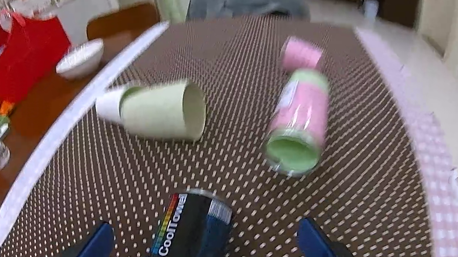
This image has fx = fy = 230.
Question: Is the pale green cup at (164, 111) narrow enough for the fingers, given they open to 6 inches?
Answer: Yes.

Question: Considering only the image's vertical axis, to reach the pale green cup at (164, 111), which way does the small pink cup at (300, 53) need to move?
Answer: Down.

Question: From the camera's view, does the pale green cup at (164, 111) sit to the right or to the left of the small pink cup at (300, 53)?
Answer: Left.

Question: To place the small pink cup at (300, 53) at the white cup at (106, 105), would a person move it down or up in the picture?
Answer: Down.

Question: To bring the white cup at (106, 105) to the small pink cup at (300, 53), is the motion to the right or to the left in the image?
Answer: Right.

